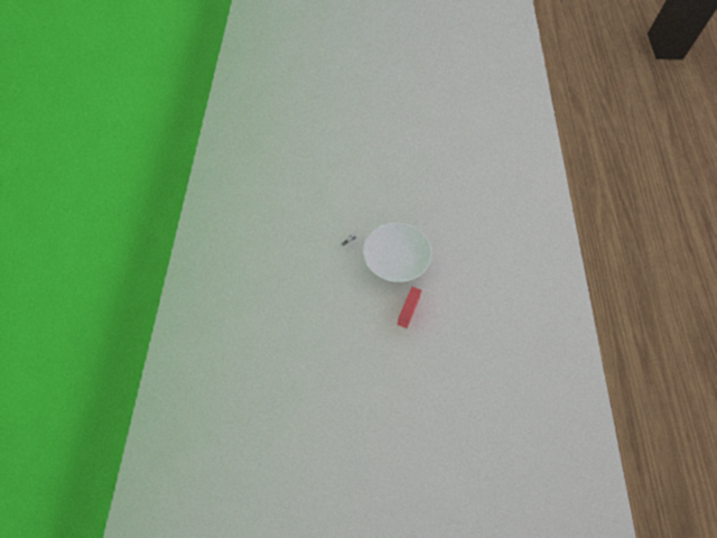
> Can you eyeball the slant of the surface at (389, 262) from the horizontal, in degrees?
0
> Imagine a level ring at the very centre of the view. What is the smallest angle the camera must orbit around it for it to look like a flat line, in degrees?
61
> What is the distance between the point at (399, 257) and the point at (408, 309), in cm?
13
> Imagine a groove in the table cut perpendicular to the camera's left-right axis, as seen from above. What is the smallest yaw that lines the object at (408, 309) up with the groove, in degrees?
22
